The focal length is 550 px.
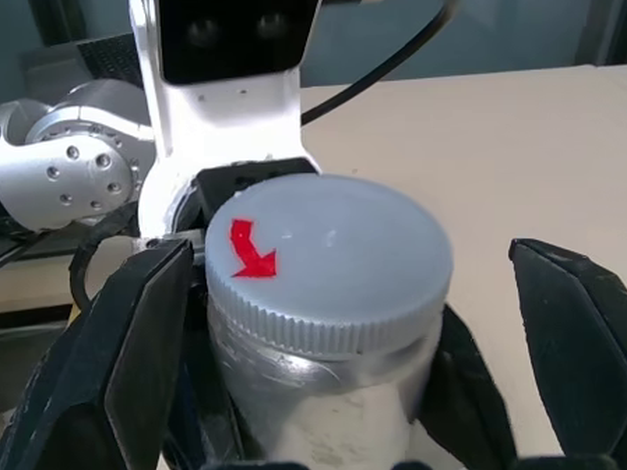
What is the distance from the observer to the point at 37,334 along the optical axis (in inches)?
49.36

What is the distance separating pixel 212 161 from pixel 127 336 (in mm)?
111

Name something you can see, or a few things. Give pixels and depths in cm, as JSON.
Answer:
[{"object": "round grey cap", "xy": [333, 258], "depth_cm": 11.2}]

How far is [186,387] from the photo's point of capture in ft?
0.43

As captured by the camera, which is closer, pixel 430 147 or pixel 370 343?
pixel 370 343

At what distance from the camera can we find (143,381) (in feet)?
0.30

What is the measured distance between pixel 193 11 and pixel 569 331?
115mm

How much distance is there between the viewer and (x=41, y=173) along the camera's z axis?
23.0cm

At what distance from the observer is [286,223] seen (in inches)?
4.81

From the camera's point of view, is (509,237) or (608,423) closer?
(608,423)

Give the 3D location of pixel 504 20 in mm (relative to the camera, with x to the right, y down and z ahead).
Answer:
(466, -527, 1338)

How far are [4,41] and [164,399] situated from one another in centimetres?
125.7

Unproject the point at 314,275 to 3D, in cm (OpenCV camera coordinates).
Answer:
(0.0, 0.8, 10.8)

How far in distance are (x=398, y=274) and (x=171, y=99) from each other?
0.10 metres

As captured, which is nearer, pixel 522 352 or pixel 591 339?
pixel 591 339

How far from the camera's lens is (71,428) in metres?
0.07

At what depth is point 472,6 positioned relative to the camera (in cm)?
128.8

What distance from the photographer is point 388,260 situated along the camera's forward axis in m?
0.11
